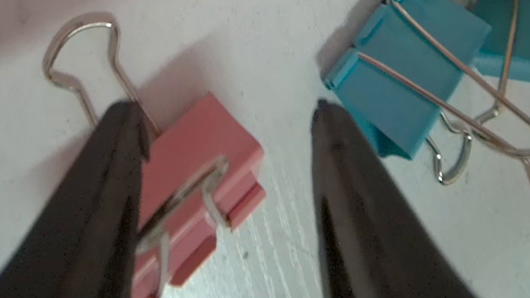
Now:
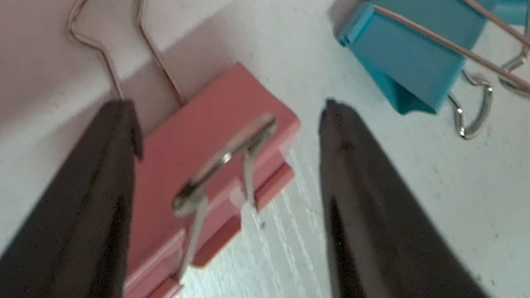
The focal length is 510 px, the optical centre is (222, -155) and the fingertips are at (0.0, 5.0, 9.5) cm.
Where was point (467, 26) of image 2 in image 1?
[444, 77]
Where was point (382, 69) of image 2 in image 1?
[364, 113]
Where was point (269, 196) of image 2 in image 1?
[242, 216]
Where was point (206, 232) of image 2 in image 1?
[184, 251]
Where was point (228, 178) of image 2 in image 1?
[200, 201]
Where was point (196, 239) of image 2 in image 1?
[173, 259]
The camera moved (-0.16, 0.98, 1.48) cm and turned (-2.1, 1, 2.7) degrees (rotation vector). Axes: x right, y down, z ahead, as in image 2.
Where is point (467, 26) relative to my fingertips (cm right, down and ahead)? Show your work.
Match in image 1: (444, 77)
Lens distortion: small
Without the rotation = (444, 77) rotated by (2.1, -1, -2.7) degrees = (440, 43)
Parallax in x = 440 - 467 = -27 px
Pixels from centre = 440 - 222 = 218 px
Depth = (focal length · move right - pixels from centre · move ahead) / parallax = (510 · (-0.16) - 218 · 1.48) / (-27) = (-81.6 - 322.64) / (-27) = -404.24 / (-27) = 15.0 cm
Right of the camera ≈ 7.2 cm
Down from the camera ≈ 5.0 cm
From the fingertips = (right, down, depth) - fingertips = (7.2, 5.0, 15.0) - (0.0, 5.0, 9.5) = (7.2, 0.0, 5.5) cm
Between the fingers? no
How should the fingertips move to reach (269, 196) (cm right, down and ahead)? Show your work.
Match in image 1: (242, 216)
Lens distortion: small, but non-square pixels can throw off triangulation
Estimated depth ≈ 12.3 cm
Right of the camera ≈ 1.1 cm
Down from the camera ≈ 8.0 cm
From the fingertips = (right, down, depth) - fingertips = (1.1, 8.0, 12.3) - (0.0, 5.0, 9.5) = (1.1, 3.0, 2.8) cm
Between the fingers? no
